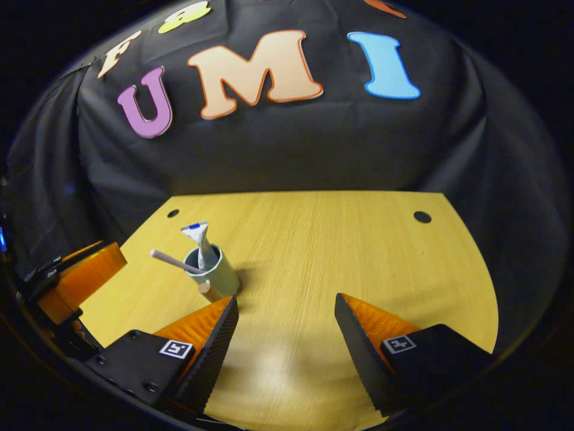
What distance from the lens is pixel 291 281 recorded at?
34.7 cm

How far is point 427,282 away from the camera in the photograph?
27.3cm

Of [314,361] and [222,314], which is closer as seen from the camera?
[222,314]

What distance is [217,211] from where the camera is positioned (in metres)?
0.612

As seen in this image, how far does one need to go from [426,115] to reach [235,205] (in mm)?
706

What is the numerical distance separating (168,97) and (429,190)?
0.979 m

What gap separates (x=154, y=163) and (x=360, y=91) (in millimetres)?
795

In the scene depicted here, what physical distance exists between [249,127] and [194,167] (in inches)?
10.73

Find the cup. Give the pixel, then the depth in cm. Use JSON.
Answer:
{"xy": [213, 272], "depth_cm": 27.2}

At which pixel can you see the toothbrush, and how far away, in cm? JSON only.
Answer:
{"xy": [170, 260], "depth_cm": 22.6}

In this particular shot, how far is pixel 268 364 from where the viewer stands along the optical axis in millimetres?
207

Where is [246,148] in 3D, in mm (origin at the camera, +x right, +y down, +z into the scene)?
(-127, -242, 565)

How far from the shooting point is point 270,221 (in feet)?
1.704

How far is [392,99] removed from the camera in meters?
0.385

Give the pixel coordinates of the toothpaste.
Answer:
[200,240]

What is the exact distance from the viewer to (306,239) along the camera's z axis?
1.441ft

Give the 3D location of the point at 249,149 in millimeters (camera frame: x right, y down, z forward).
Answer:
(-119, -236, 568)

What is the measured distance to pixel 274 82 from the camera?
0.418 m

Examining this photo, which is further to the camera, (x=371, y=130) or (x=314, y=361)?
(x=371, y=130)

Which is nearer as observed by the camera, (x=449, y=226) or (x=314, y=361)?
(x=314, y=361)
